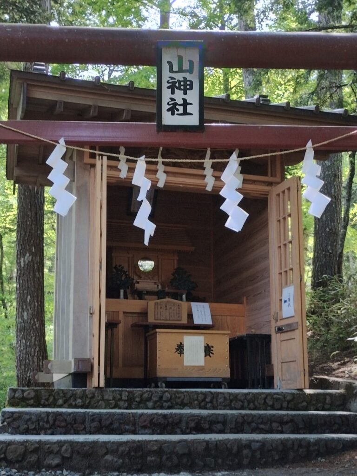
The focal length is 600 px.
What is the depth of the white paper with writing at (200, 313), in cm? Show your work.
Edges: (201, 302), (201, 325)
True size ≈ 30.4 cm
Apparent size = 325 − 302 = 23 px
Depth = focal length × true size ÷ apparent size = 600 × 30.4 ÷ 23 = 793.0 cm
